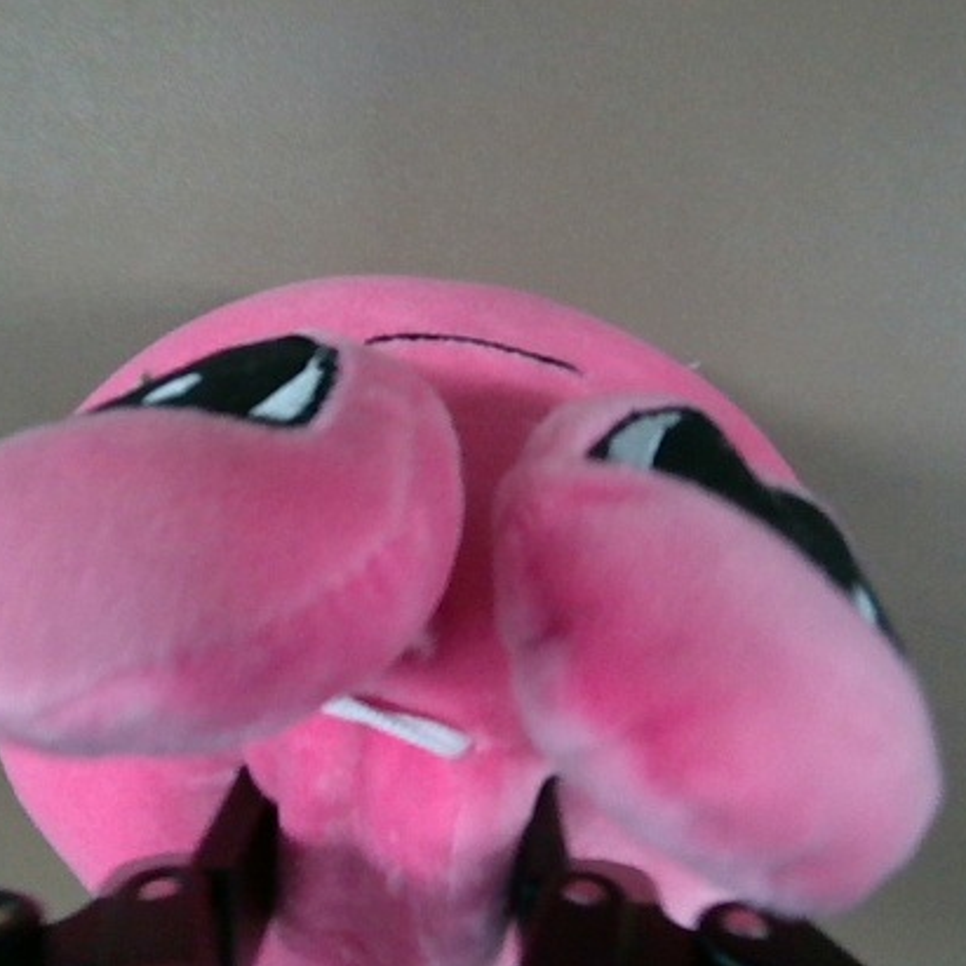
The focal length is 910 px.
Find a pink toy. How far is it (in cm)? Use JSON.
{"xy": [400, 546], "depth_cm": 11.9}
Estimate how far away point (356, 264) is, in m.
0.236
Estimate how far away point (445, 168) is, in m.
0.229
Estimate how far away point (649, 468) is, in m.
0.132
